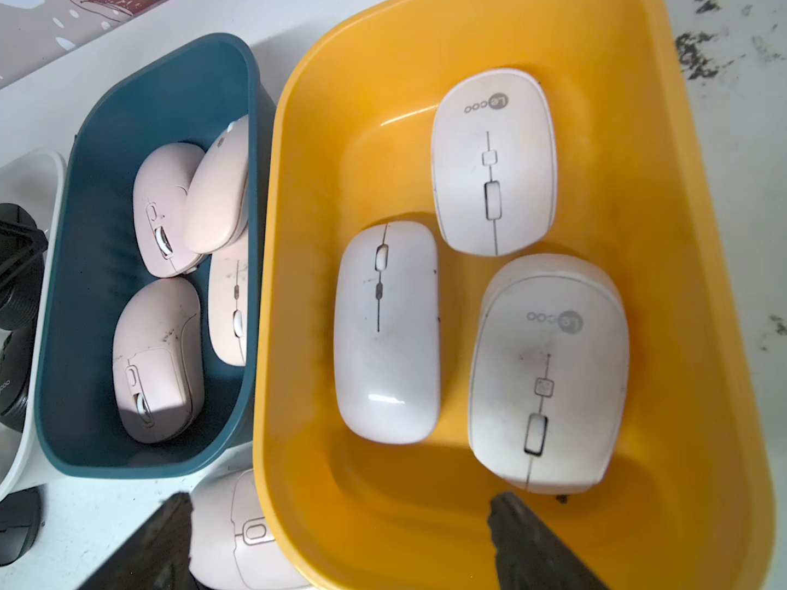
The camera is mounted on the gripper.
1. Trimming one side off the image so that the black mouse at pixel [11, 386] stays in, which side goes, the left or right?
Right
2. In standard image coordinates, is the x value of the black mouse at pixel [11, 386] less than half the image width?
Yes
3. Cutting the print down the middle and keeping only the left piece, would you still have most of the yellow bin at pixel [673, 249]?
No
